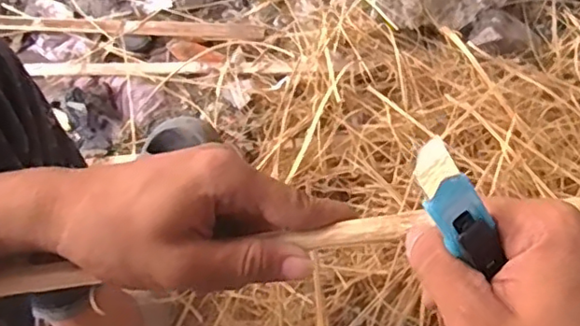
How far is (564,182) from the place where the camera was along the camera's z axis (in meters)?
0.745

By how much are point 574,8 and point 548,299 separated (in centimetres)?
75.5

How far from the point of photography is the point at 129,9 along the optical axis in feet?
3.015

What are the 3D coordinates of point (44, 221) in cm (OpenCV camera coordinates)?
(-11.4, 2.7, 29.8)

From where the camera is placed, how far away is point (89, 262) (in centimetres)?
29.4

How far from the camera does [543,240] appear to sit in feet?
0.773

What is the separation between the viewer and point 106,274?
0.294 metres

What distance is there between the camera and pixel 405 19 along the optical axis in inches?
32.80

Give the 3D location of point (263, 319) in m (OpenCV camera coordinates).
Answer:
(-0.028, 0.194, 0.764)

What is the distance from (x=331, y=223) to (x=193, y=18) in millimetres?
659

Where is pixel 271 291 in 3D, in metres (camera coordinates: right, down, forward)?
(-0.019, 0.160, 0.766)

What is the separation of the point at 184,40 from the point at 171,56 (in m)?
0.031

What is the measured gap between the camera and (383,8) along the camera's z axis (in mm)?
830

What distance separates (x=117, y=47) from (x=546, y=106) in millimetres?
617

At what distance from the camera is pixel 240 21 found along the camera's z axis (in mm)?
904

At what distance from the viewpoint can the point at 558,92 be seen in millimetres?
773
